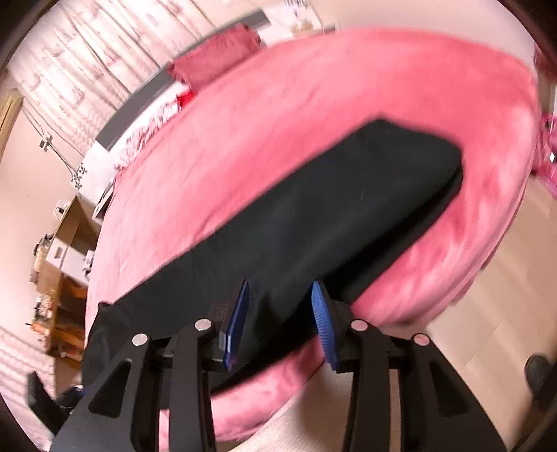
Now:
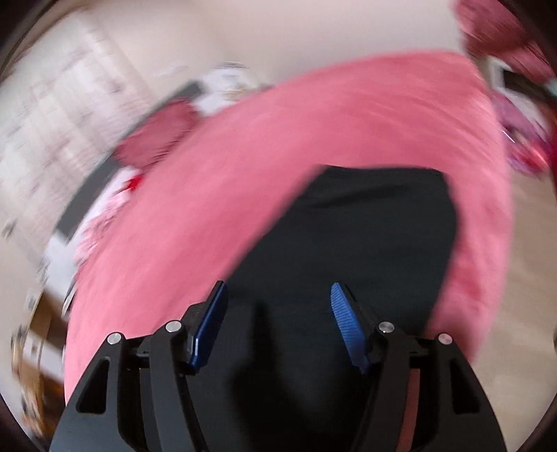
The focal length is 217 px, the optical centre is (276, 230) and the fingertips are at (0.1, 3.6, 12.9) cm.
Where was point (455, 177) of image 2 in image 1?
[469, 155]
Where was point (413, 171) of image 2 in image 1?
[439, 138]
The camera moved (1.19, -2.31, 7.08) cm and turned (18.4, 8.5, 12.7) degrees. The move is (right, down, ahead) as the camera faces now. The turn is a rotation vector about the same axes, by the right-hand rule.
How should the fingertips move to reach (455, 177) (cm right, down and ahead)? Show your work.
In image 1: (469, 155)
Lens distortion: too large to triangulate
Estimated depth ≈ 13.5 cm
Right of the camera ≈ 15.5 cm
Down from the camera ≈ -4.6 cm
From the fingertips = (right, down, depth) − fingertips = (15.5, -4.6, 13.5) − (0.1, 3.6, 12.9) = (15.4, -8.2, 0.6) cm
Would closing now pinch that exact spot? no
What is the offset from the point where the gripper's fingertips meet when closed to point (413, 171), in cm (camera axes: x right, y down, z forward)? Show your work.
In image 1: (439, 138)
Lens distortion: too large to triangulate
Estimated depth ≈ 16.1 cm
Right of the camera ≈ 12.3 cm
Down from the camera ≈ -5.4 cm
From the fingertips = (right, down, depth) − fingertips = (12.3, -5.4, 16.1) − (0.1, 3.6, 12.9) = (12.2, -9.0, 3.2) cm
Would closing now pinch that exact spot? no
